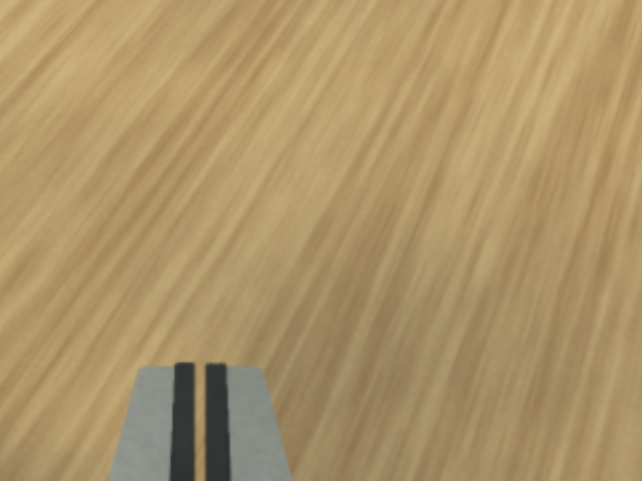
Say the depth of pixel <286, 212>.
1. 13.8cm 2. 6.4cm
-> 1
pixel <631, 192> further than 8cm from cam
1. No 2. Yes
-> 2
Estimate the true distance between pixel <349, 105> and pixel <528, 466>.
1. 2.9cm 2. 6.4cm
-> 2
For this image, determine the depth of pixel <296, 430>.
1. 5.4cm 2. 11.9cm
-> 2
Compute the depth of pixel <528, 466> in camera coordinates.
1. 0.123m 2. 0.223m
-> 1
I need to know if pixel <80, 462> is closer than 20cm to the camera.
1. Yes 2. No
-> 1
